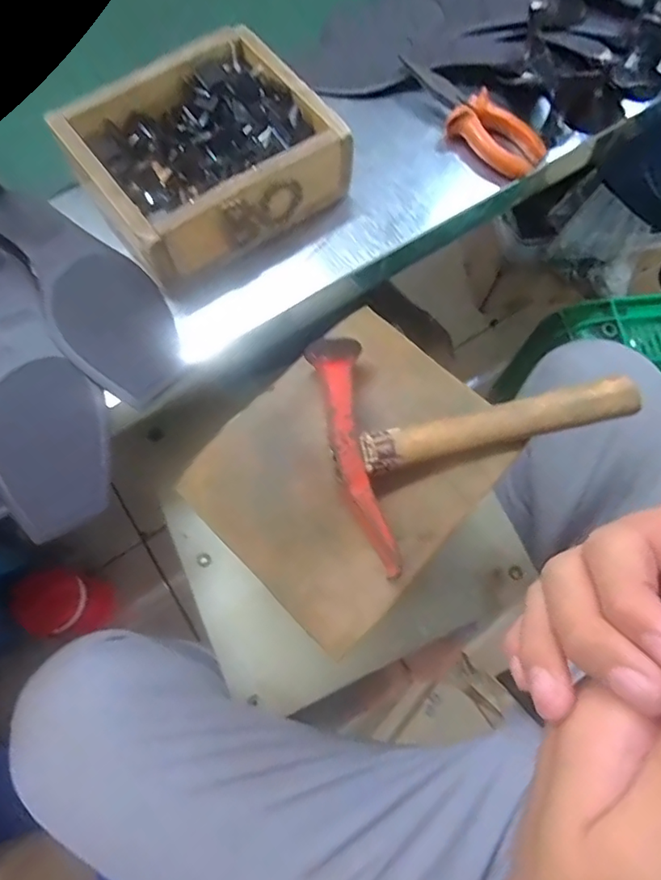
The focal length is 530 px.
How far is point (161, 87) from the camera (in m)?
0.395
